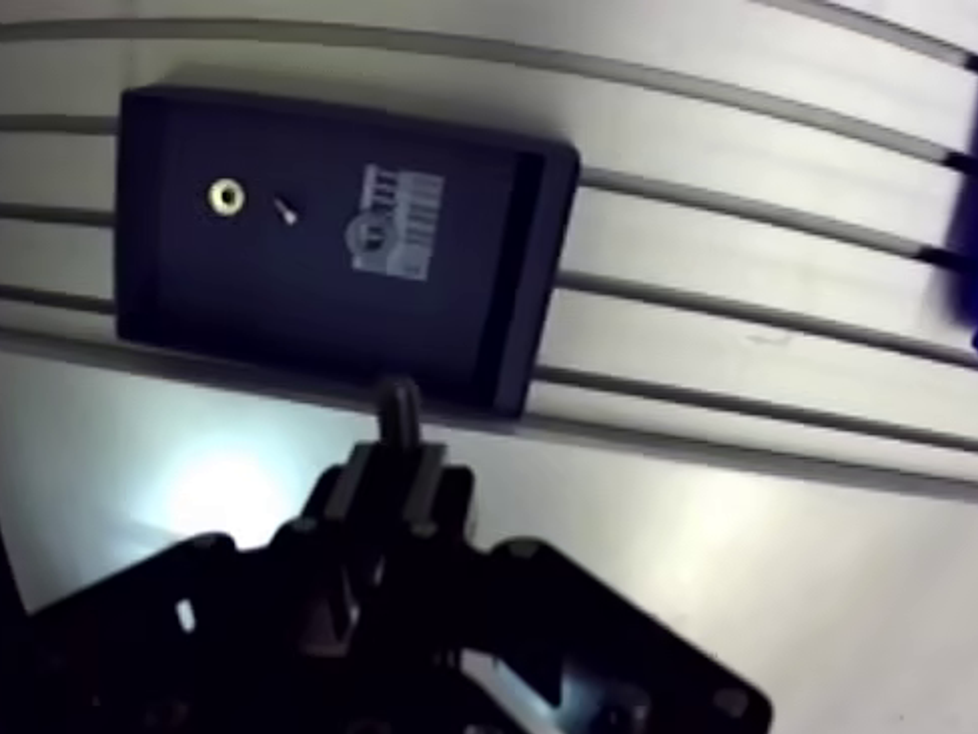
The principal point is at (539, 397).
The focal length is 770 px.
What is the position of the white label in centimetres, measured from the camera along the axes x right, y down, z forward?
-6.5, -7.8, 34.0
